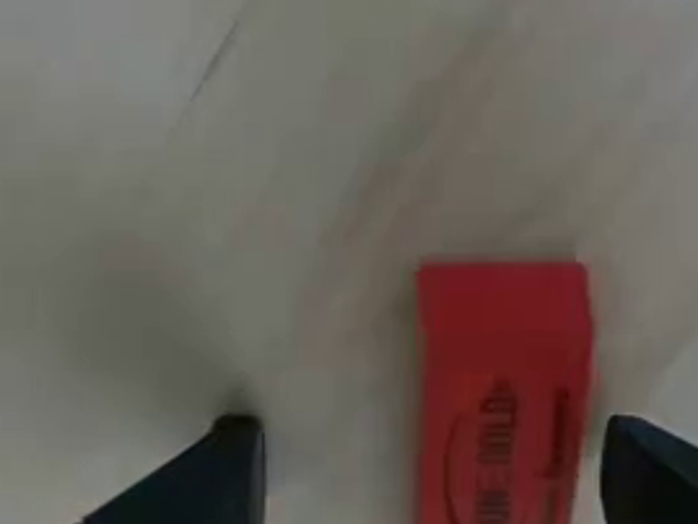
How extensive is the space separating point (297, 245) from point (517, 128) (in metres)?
0.029

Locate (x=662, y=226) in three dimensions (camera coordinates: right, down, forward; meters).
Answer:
(0.038, -0.004, 0.103)

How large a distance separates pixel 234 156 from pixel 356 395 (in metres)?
0.034

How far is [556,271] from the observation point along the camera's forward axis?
0.332 feet

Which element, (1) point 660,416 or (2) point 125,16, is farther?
(1) point 660,416

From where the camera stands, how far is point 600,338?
0.107 metres

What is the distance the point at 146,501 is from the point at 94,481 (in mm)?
36

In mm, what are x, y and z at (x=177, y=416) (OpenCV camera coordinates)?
(-22, 20, 106)

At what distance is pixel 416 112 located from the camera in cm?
9.6

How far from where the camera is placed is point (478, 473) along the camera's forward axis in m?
0.103

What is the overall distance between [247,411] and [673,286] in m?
0.056

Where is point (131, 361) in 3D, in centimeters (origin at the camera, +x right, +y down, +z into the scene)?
(-2.7, 1.2, 10.3)

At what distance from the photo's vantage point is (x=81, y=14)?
9.0cm

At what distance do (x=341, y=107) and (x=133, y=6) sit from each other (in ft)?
0.081

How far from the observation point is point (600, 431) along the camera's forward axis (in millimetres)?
111

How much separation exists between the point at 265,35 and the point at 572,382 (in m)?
0.053

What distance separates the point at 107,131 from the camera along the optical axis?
9.4cm

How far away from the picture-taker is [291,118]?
0.312 ft

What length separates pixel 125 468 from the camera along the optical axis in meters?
0.108
